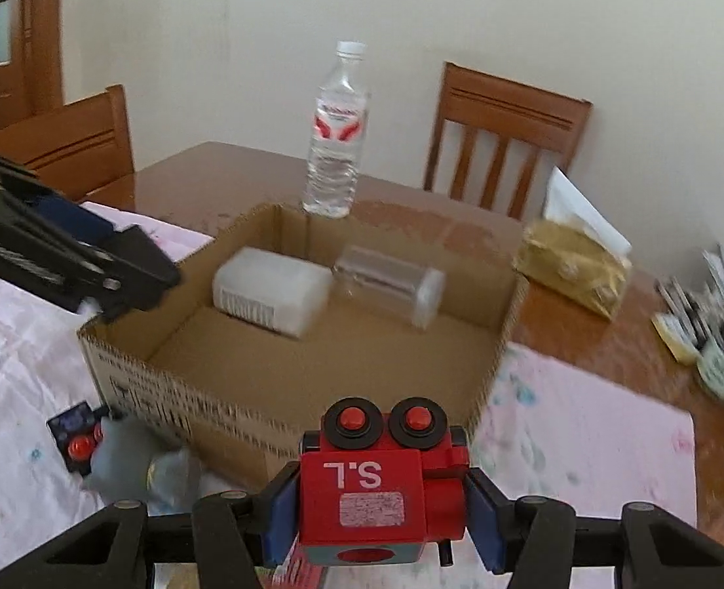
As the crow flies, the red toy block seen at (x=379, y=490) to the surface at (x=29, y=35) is 2332 mm.
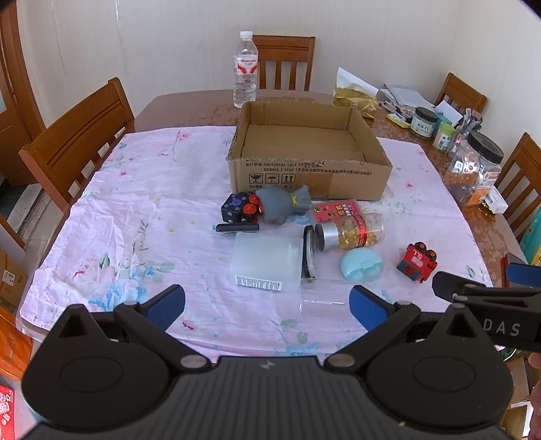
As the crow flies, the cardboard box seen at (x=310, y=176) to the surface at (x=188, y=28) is 1298 mm.
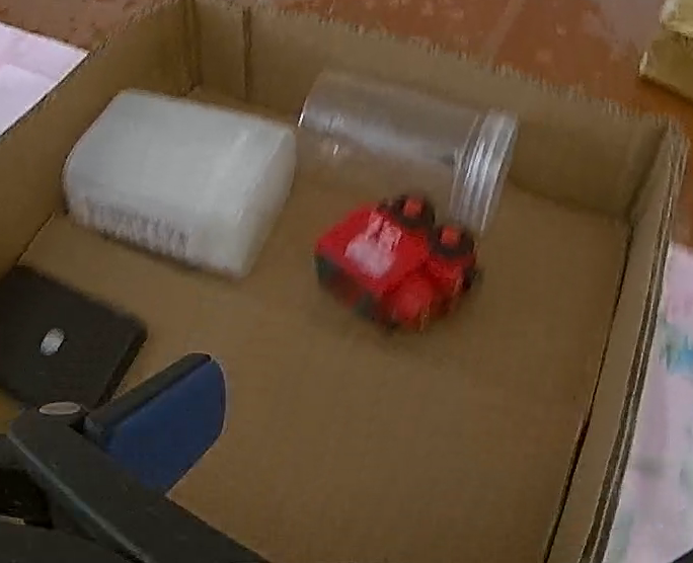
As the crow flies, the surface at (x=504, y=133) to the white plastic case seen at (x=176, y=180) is 134 mm.
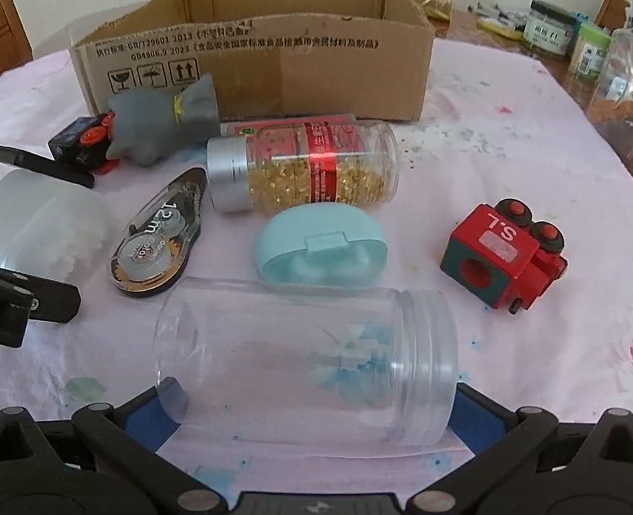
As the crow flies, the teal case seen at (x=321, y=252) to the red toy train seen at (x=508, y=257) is 82 mm.
